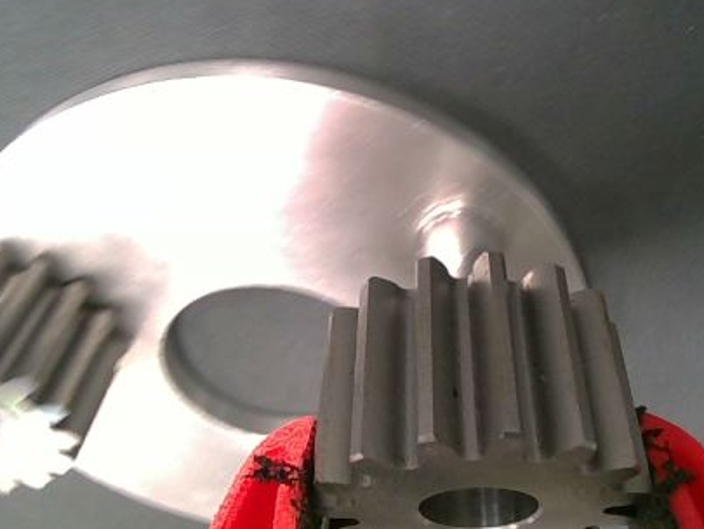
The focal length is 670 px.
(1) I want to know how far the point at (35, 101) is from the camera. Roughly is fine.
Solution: ~12 cm
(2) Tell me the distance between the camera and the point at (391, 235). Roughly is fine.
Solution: ~13 cm
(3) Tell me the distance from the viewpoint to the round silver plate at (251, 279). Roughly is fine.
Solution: ~13 cm
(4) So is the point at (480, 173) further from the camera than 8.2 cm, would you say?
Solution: yep
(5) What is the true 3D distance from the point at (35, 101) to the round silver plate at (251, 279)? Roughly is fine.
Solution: ~5 cm
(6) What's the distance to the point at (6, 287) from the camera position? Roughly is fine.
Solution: ~13 cm
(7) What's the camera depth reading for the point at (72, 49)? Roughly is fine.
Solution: ~11 cm
